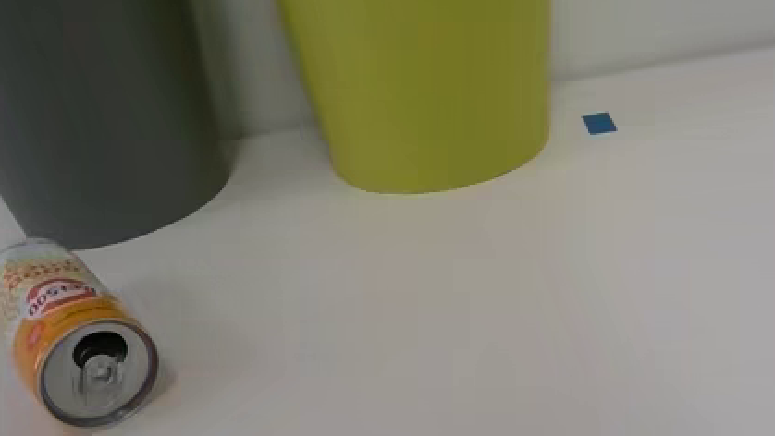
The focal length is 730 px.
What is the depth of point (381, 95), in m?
0.436
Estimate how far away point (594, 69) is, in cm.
60.7
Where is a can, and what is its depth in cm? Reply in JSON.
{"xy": [63, 335], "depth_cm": 29.6}
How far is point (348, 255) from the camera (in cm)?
41.7
